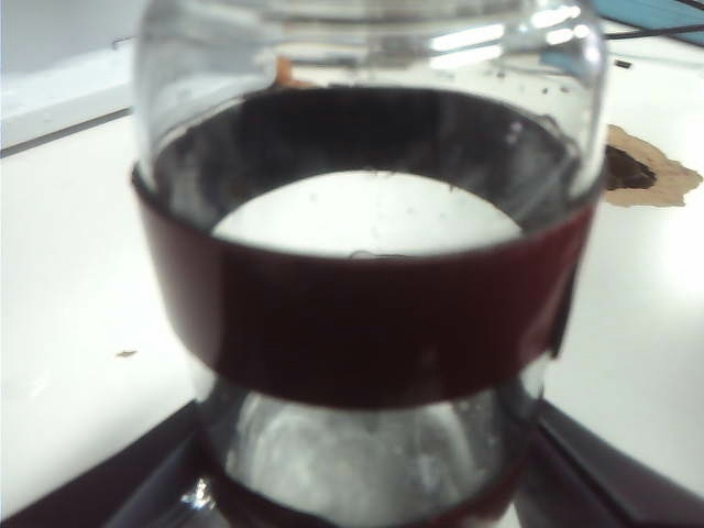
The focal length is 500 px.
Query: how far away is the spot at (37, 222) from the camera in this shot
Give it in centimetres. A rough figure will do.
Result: Roughly 23 centimetres
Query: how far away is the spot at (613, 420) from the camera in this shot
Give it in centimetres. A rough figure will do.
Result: Roughly 16 centimetres
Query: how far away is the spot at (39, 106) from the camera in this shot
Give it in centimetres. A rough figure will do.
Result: Roughly 28 centimetres
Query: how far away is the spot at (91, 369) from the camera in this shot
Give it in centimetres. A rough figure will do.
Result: Roughly 17 centimetres
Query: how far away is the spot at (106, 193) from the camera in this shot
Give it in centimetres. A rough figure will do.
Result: Roughly 25 centimetres
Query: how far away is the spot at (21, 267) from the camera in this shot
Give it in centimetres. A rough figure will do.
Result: Roughly 21 centimetres
